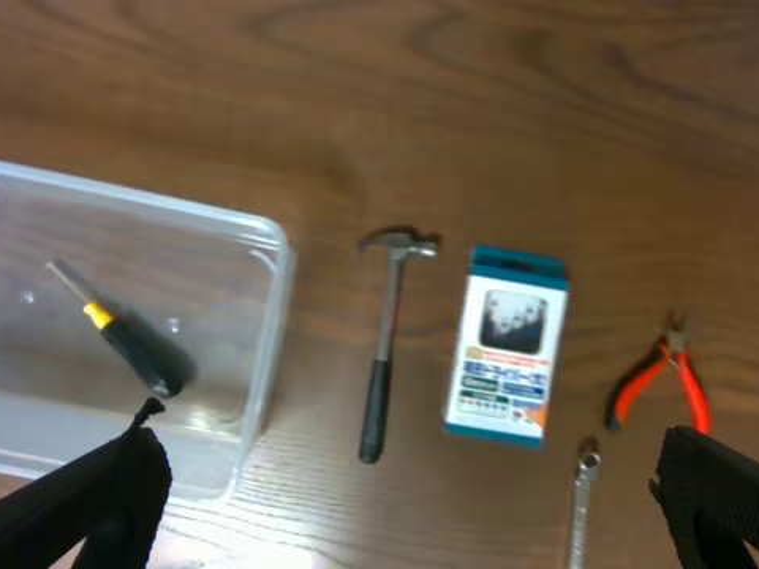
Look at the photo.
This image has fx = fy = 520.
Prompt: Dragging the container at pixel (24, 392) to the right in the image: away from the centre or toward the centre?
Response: toward the centre

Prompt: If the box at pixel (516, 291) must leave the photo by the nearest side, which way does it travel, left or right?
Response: right

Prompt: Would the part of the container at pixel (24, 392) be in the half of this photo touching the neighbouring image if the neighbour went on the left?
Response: yes

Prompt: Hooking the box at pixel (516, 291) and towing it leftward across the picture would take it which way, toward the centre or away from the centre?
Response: toward the centre

